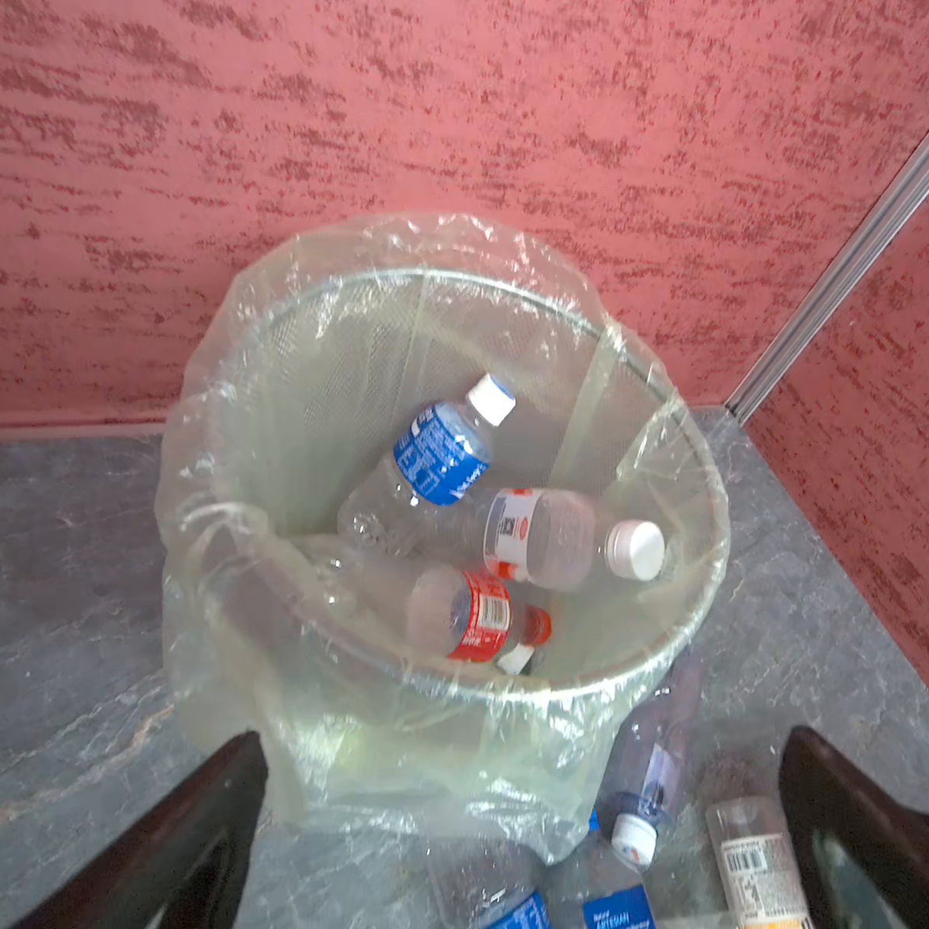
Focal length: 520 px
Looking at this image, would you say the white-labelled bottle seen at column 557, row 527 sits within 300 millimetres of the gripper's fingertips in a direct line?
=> Yes.
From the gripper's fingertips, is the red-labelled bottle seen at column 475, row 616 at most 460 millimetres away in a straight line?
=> Yes.
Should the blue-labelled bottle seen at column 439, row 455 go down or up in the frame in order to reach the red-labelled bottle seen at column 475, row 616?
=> Down.
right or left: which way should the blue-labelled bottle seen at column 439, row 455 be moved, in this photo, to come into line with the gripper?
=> Right.
